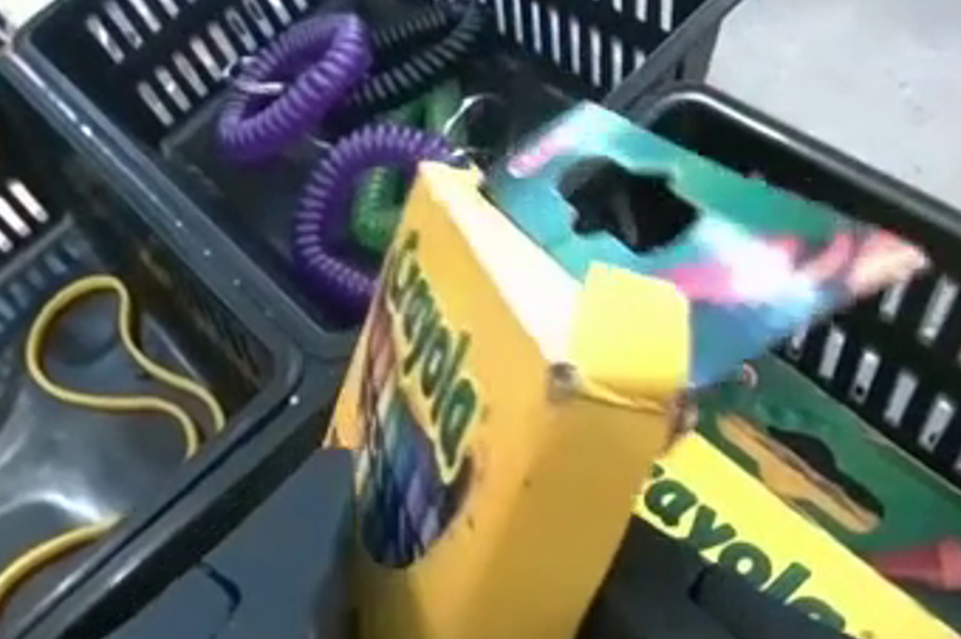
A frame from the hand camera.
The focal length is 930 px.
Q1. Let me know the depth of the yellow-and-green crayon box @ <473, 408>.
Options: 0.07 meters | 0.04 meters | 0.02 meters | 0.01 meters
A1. 0.07 meters

